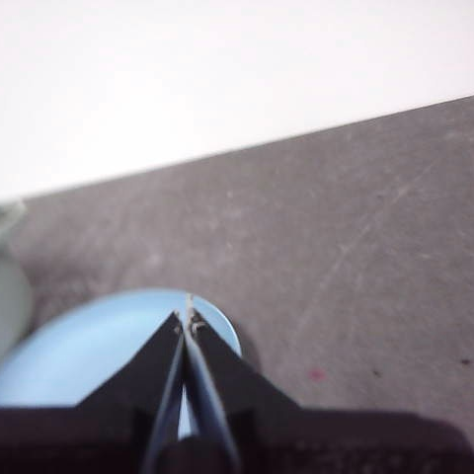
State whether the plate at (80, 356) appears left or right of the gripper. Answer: left
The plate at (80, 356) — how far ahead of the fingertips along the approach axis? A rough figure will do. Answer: around 0.20 meters
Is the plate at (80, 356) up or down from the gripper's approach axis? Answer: down
